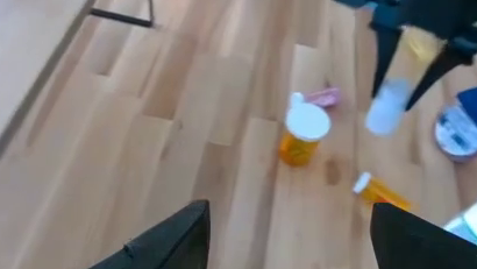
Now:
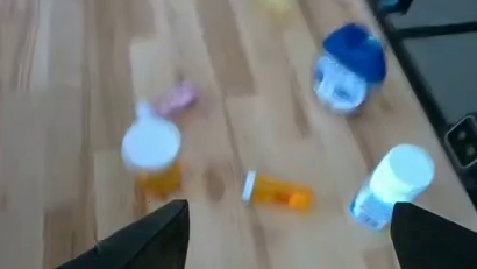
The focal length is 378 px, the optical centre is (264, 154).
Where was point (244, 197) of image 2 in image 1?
[356, 190]
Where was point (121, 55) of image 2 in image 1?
[287, 52]
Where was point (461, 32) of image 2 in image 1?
out of view
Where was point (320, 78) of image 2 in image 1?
[442, 122]
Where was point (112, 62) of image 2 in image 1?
[279, 55]
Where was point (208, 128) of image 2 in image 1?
[339, 129]
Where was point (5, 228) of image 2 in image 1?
[176, 145]
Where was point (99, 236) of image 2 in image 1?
[239, 176]
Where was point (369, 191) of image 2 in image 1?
[461, 221]
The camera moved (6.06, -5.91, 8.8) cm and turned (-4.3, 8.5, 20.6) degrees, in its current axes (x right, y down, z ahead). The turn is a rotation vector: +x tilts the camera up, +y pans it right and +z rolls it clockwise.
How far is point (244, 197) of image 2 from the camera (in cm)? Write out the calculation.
Same point in image 1: (356, 190)
Lens distortion: small
Corrected for the turn = (356, 190) rotated by (4.3, -8.5, -20.6) degrees = (301, 138)
Disparity in y = 138 − 197 = -59 px
Pixels from centre = 138 − 154 = -16 px
Depth = (focal length × move down − pixels from centre × move ahead) ÷ disparity = (378 × (-5.91) − (-16) × 8.8) ÷ (-59) = (-2233.98 − (-140.8)) ÷ (-59) = -2093.18 ÷ (-59) = 35.5 cm
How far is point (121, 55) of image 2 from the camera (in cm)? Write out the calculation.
Same point in image 1: (287, 52)
Lens distortion: small
Corrected for the turn = (287, 52) rotated by (4.3, -8.5, -20.6) degrees = (188, 29)
Disparity in x = 188 − 121 = 67 px
Pixels from centre = 188 − 264 = -76 px
Depth = (focal length × move right − pixels from centre × move ahead) ÷ disparity = (378 × 6.06 − (-76) × 8.8) ÷ 67 = (2290.68 − (-668.8)) ÷ 67 = 2959.48 ÷ 67 = 44.2 cm
